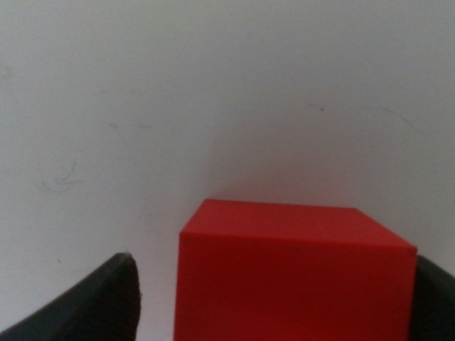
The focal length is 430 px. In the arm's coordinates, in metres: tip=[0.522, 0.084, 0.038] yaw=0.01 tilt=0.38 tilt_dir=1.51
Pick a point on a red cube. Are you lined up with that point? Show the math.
Red cube: pixel (296, 273)
Going straight down, the gripper lands at: (264, 288)
Gap right in the picture: about 0.006 m
Gap up in the picture: about 0.009 m
Picture right, in the arm's axes = (cos(yaw), sin(yaw)) = (cos(0.01), sin(0.01)) = (1.000, 0.010)
Picture up, in the arm's axes = (-sin(yaw), cos(yaw)) = (-0.010, 1.000)
Move = gap right * picture right + gap up * picture up = 0.006 * (1.000, 0.010) + 0.009 * (-0.010, 1.000) = (0.006, 0.009) m
Goal = tip + move = (0.522, 0.084) + (0.006, 0.009) = (0.528, 0.093) m
Length of the move = sqrt(0.006^2 + 0.009^2) = 0.011 m
Lined up (within 0.02 m)? 0.011 < 0.02, so yes
